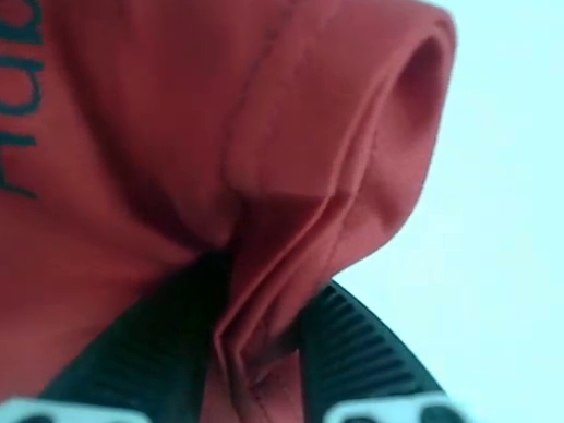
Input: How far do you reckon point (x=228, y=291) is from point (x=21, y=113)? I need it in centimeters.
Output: 5.9 cm.
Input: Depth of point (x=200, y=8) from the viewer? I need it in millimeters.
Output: 100 mm.
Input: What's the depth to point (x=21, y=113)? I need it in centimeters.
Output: 10.4 cm.
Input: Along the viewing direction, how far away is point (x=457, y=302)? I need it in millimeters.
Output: 161 mm.
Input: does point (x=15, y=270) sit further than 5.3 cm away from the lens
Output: Yes.
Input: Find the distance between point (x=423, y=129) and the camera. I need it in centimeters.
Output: 11.3 cm.
